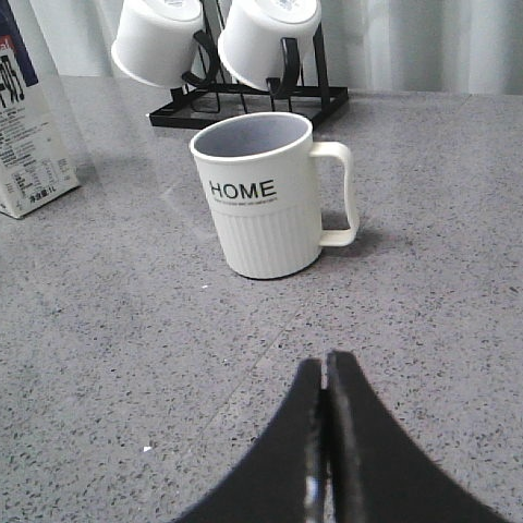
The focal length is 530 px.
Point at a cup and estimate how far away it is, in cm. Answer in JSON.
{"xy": [265, 196], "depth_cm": 33.6}
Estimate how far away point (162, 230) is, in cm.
45.9
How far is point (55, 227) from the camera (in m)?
0.50
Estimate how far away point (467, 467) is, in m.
0.24
